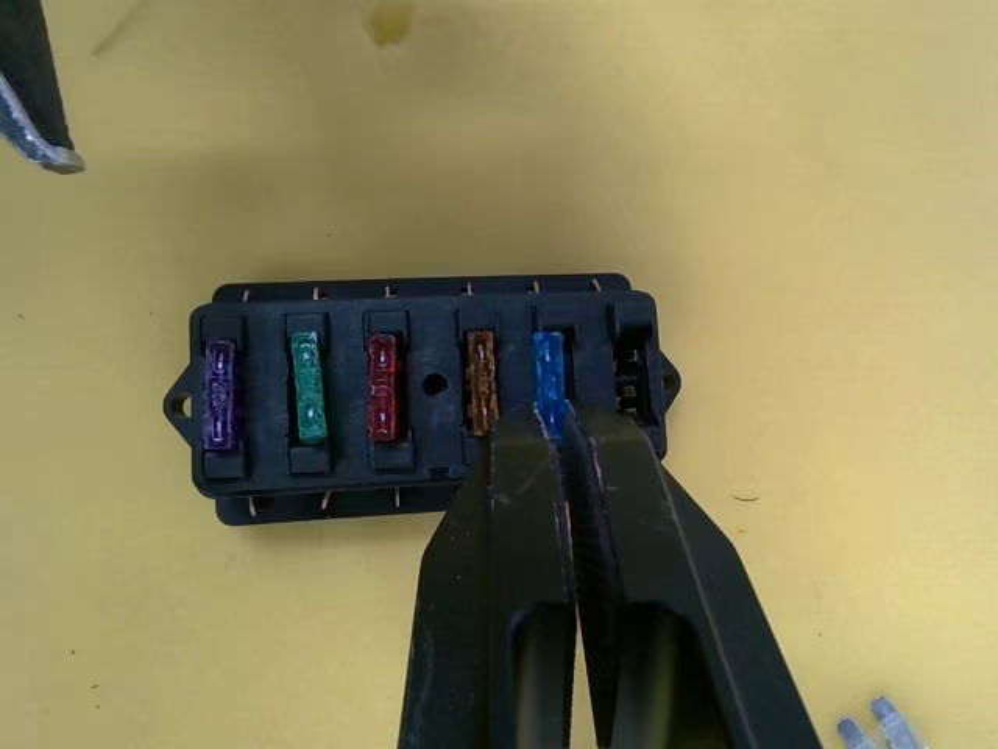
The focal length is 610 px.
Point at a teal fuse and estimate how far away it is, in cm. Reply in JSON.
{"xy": [309, 397], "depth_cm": 11.2}
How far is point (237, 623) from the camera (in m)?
0.13
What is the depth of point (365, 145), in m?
0.15
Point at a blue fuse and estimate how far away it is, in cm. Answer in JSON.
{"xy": [549, 344], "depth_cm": 11.4}
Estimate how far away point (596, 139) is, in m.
0.16
